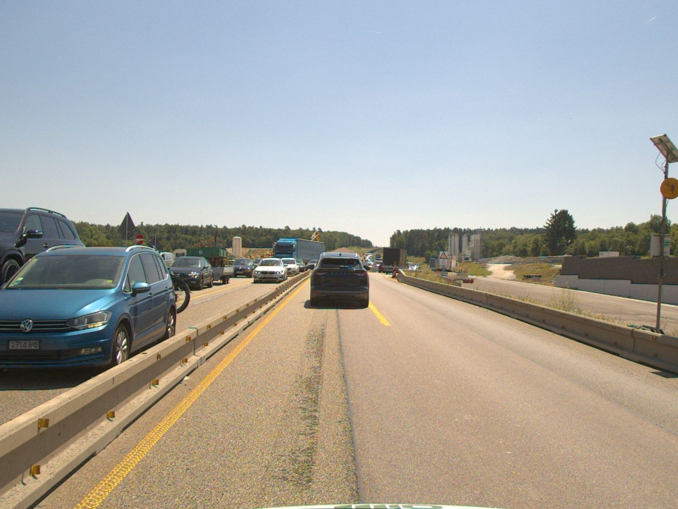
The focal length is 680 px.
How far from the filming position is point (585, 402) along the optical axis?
746 centimetres

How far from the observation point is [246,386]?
8.09 m

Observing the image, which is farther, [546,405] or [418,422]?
[546,405]

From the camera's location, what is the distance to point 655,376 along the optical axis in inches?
379

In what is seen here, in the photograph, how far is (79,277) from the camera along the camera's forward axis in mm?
10853

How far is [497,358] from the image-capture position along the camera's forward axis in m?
10.8

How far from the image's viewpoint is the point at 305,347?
1158cm

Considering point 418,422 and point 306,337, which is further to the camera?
point 306,337

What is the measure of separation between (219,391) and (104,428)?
7.60 ft

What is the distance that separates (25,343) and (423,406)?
16.6 feet

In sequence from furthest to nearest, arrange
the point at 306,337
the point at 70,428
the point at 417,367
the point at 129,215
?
1. the point at 129,215
2. the point at 306,337
3. the point at 417,367
4. the point at 70,428

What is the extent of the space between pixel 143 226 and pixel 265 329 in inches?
1406

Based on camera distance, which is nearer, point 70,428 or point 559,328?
point 70,428

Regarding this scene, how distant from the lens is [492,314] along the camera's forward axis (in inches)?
798

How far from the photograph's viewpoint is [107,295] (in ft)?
30.5

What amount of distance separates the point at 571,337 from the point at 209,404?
9.90 meters

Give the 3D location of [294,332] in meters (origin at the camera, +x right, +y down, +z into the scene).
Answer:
(-0.89, 1.49, 13.76)

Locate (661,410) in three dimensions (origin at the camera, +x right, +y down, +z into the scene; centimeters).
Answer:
(342, 157, 720)

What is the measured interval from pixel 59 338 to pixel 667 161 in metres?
9.96

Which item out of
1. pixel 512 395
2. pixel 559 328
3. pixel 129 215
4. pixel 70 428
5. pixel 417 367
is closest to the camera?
pixel 70 428

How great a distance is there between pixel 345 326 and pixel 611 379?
6754 mm

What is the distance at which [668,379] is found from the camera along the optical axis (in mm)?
9371

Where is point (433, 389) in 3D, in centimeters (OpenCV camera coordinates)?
(109, 149, 790)
